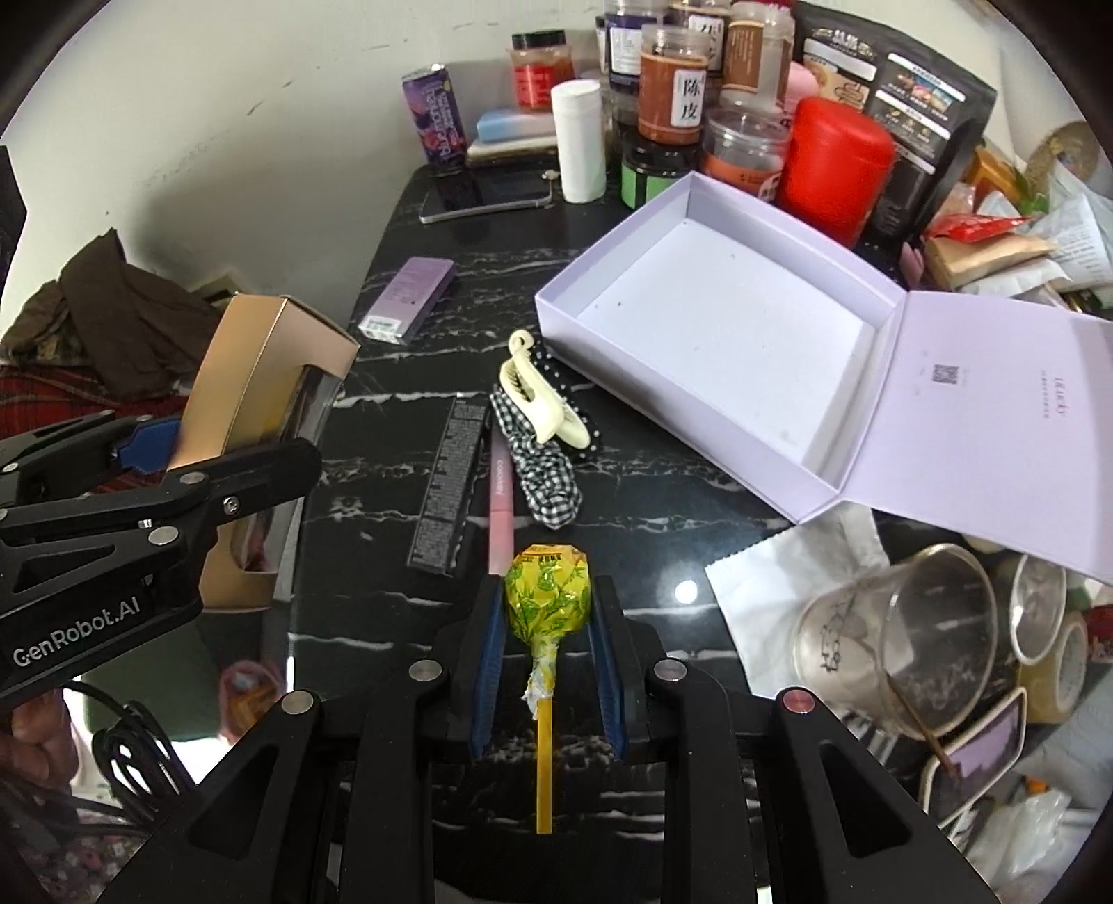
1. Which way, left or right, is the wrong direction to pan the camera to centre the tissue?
left
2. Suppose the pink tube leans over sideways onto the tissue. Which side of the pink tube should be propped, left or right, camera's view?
right
